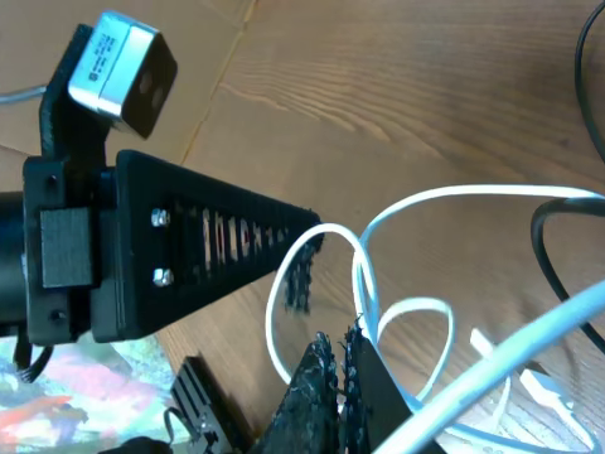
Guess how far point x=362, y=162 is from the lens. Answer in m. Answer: 0.468
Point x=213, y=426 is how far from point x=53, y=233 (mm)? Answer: 427
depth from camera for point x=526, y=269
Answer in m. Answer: 0.303
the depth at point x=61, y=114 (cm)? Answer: 16.7
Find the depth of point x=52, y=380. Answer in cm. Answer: 90.2
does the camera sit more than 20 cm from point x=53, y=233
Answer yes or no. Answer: No
